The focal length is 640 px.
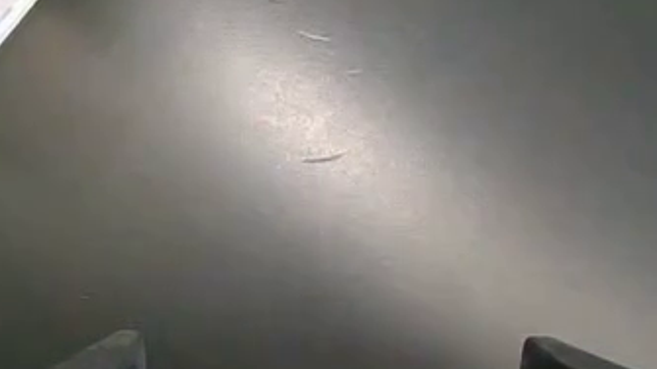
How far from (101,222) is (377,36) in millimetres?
104

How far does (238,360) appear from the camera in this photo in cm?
18.6

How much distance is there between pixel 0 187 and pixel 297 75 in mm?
100

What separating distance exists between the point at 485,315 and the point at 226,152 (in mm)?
93

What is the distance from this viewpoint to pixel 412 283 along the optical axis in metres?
0.192

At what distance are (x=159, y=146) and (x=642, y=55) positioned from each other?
0.152 meters

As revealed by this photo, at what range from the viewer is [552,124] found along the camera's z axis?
0.203 meters

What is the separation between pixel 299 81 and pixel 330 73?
0.010 metres

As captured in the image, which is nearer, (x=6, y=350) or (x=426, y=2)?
(x=6, y=350)

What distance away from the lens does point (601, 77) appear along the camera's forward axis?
0.206 m

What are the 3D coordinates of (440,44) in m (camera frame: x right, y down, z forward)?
(0.034, -0.043, 0.207)

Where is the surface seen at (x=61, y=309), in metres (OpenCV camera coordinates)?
(-0.083, 0.038, 0.187)

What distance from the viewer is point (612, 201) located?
199 millimetres

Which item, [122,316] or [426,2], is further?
[426,2]

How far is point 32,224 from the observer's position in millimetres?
192

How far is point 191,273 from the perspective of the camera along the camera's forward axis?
19.1 centimetres

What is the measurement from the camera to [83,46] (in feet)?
0.668

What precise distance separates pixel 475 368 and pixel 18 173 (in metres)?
0.154

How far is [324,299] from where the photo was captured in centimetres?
19.1

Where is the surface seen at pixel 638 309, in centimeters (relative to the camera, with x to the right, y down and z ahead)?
(9.2, 3.7, 19.3)
